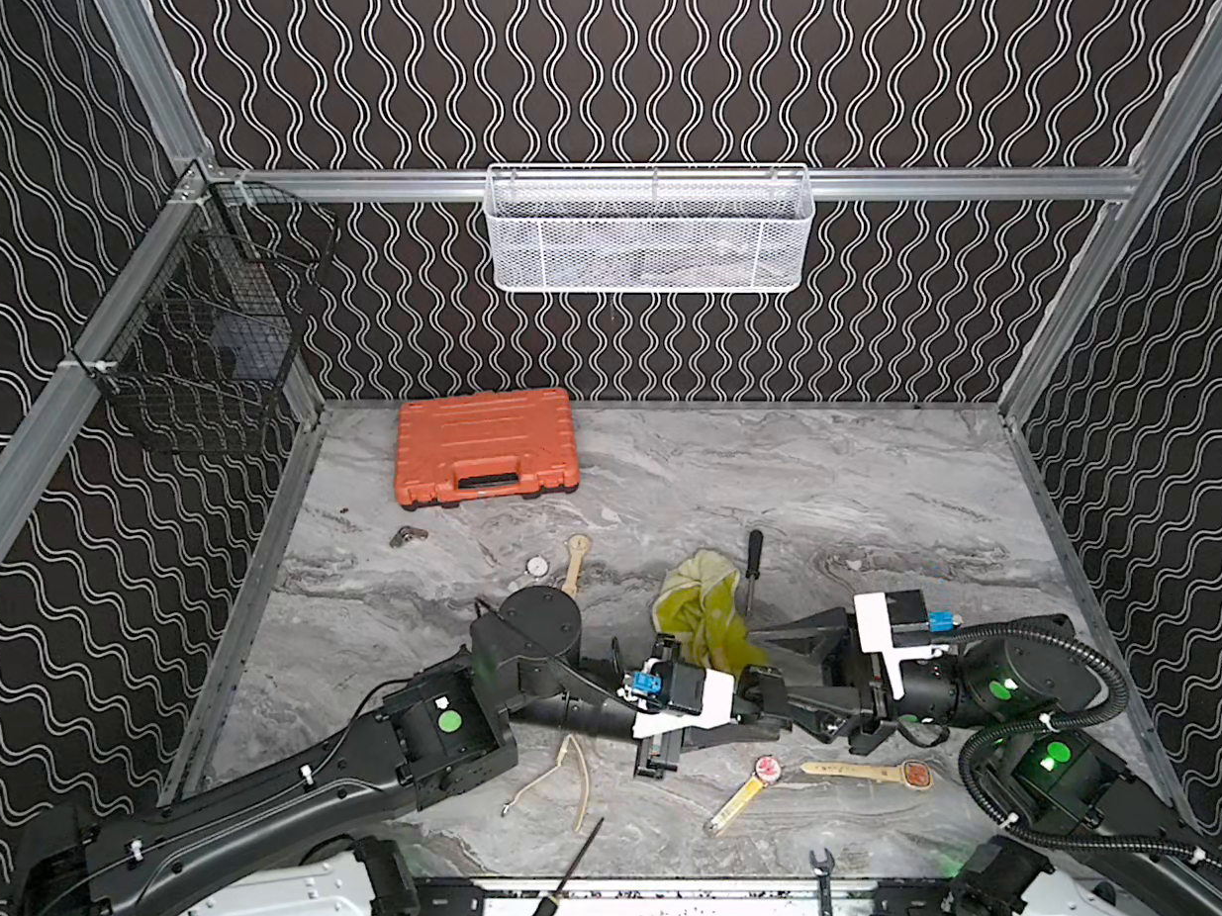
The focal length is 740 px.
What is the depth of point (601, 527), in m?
1.083
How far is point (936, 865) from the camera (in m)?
0.801
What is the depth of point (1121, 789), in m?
0.523
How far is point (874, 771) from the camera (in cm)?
85.9
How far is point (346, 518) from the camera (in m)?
1.094
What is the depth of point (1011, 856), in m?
0.678
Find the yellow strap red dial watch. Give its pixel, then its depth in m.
(767, 770), 0.857 m
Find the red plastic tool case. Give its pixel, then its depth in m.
(519, 444), 1.117 m
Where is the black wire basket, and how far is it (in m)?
(199, 348), 0.963 m
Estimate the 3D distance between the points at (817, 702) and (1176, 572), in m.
0.637
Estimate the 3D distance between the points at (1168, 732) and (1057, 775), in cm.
54.2
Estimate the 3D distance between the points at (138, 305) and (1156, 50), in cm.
116.6
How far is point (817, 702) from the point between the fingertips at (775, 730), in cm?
4.0
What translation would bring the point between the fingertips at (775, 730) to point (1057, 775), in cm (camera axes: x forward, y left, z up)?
-1.9, -20.0, -2.6
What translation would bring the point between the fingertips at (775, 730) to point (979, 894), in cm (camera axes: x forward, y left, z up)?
10.8, -20.4, -18.3
